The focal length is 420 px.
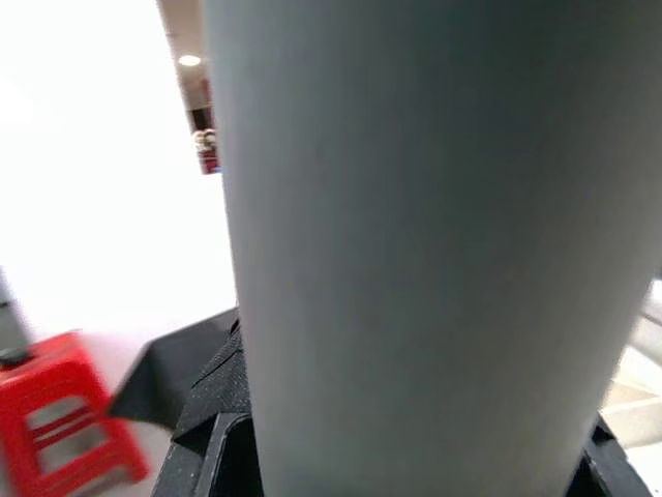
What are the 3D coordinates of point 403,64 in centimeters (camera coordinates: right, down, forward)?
(0.7, -1.7, 4.0)

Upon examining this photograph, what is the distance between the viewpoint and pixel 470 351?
1.89 inches

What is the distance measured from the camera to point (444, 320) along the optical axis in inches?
1.85

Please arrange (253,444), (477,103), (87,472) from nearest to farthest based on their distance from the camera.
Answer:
(477,103) < (253,444) < (87,472)

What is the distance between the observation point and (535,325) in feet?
0.15

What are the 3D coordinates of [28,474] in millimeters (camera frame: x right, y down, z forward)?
(-614, 459, 838)

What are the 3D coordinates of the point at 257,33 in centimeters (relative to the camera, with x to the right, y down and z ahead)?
(-0.8, -2.1, 4.1)

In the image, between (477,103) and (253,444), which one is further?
(253,444)

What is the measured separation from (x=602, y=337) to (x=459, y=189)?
2.7cm

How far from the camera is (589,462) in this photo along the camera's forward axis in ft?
0.20

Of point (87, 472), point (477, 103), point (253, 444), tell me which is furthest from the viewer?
point (87, 472)

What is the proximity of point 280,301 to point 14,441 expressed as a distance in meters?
1.08

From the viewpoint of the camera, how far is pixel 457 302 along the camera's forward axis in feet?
0.15

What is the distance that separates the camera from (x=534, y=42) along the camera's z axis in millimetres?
38

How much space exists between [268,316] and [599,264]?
39 mm

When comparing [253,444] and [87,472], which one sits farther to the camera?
[87,472]

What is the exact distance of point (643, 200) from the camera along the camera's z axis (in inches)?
1.75

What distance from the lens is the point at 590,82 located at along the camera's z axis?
40mm

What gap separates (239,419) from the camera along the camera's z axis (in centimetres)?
6.2
